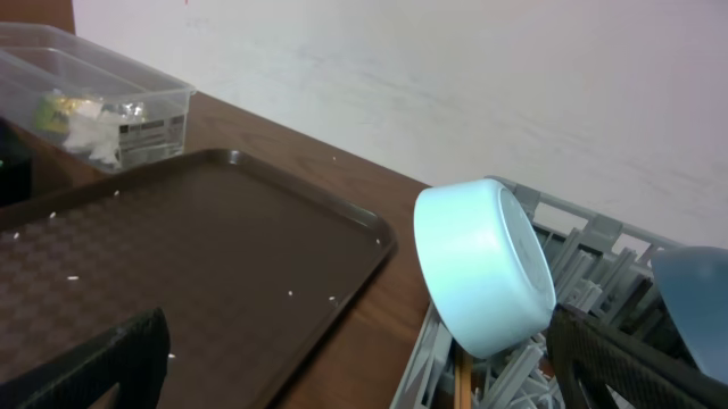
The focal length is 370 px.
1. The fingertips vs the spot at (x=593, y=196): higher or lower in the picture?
In the picture, the fingertips appear lower than the spot at (x=593, y=196).
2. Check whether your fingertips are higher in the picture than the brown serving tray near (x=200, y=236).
No.
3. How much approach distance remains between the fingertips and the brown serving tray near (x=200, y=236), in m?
Looking down the gripper's axis, the fingertips are behind the brown serving tray near (x=200, y=236) by 0.254 meters.
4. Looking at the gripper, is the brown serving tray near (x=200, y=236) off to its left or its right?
The brown serving tray near (x=200, y=236) is positioned to the gripper's left.
